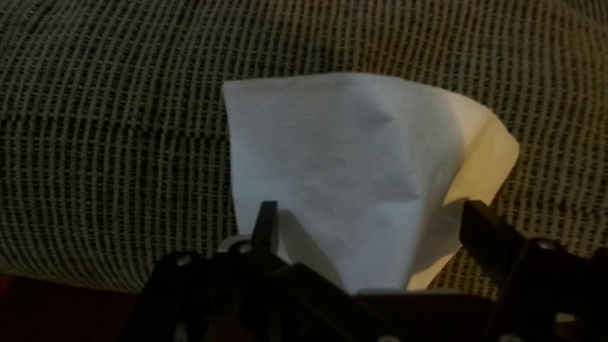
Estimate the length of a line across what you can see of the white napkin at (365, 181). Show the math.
Real size ≈ 13.3 cm
Endpoints: (231, 188), (507, 174)
Apparent size = √((507 - 231)² + (188 - 174)²) = 276 px
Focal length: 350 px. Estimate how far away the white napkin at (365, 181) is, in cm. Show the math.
Depth = focal length · real size / apparent size = 350 · 13.3 / 276 = 16.9 cm
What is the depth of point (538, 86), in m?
0.171
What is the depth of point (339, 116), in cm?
15.7
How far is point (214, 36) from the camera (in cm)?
17.9
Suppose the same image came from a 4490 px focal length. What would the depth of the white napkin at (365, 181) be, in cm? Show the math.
Depth = focal length · real size / apparent size = 4490 · 13.3 / 276 = 216.4 cm
